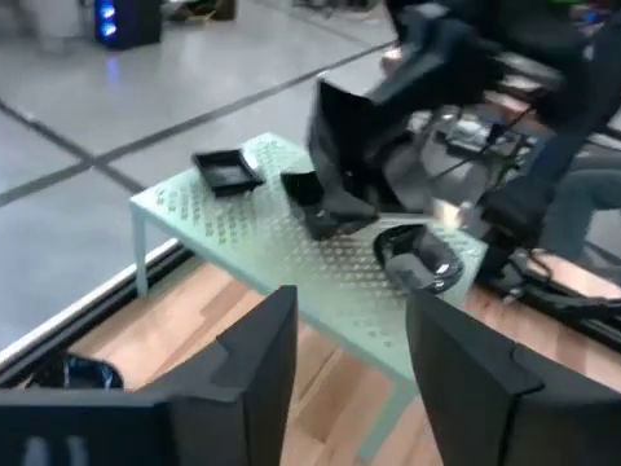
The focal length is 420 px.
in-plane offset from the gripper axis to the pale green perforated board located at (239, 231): 9.2 cm to the left, 8.1 cm down.
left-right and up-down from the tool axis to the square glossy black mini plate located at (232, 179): 10.8 cm to the left, 4.0 cm down.
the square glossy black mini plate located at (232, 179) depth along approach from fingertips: 34.6 cm.
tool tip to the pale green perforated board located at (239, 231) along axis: 29.4 cm.
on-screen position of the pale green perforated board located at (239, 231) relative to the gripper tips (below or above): Above.
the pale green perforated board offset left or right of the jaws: 9.2 cm to the left.
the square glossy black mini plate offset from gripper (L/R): 10.8 cm to the left.
